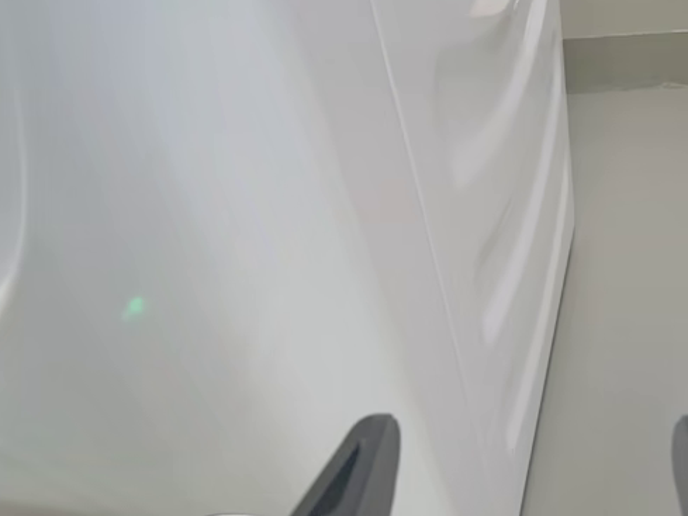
(1) What's the distance from my viewpoint to the washing machine @ 176,170?
Solution: approximately 0.21 meters
(2) Distance to the spot at pixel 127,374 exceeds distance to the spot at pixel 37,156 by how much?
Solution: approximately 0.06 meters
(3) Looking at this photo, is the spot at pixel 466,304 or the spot at pixel 262,165 farther from where the picture was taken?
Solution: the spot at pixel 466,304
(4) Is the spot at pixel 58,492 nearer than 0.7 meters to the camera or not? (yes/no)
Solution: yes
(5) Can you see whether the spot at pixel 609,99 or the spot at pixel 313,283 is farther from the camera?
Solution: the spot at pixel 609,99
